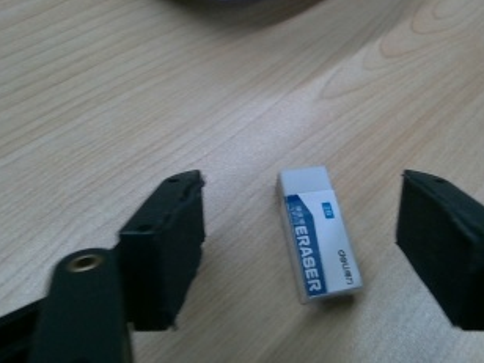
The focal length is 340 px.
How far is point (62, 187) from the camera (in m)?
0.12
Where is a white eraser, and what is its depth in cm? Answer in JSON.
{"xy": [326, 266], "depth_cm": 10.2}
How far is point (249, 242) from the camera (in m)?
0.12
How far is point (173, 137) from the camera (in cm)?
13.3
